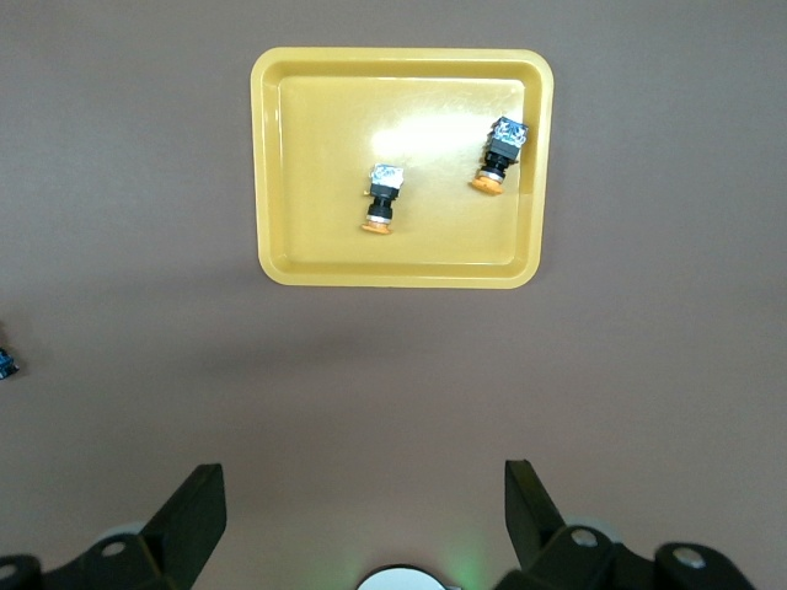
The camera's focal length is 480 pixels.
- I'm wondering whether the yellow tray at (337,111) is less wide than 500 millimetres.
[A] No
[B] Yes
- [B] Yes
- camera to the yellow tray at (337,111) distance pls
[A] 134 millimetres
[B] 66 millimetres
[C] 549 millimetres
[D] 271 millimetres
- [C] 549 millimetres
